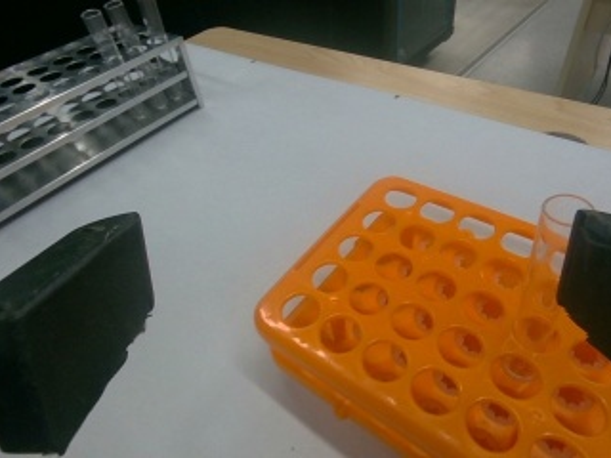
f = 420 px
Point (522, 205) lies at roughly 282 mm from the camera.
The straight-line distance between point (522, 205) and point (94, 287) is 283 mm.
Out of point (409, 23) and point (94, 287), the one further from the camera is point (409, 23).
